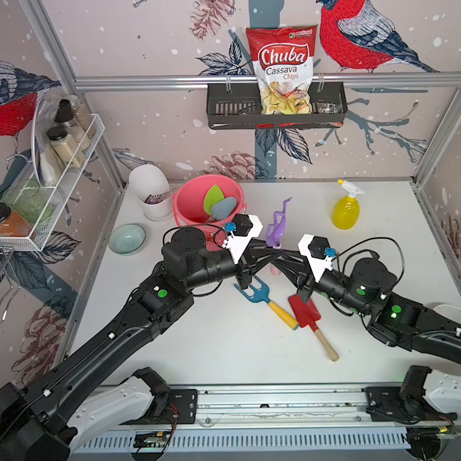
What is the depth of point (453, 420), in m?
0.723
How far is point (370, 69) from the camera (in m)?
0.969
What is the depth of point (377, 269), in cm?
53.2
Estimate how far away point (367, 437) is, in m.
0.710
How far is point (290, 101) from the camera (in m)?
0.880
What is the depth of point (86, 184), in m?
1.078
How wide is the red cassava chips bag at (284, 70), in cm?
15.8
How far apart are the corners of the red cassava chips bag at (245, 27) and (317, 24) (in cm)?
18.3
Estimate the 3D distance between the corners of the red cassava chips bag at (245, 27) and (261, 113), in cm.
21.9
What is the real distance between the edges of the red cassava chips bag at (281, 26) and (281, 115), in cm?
22.0
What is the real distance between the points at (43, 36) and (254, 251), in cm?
80.2
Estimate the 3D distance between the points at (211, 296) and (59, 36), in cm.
81.1
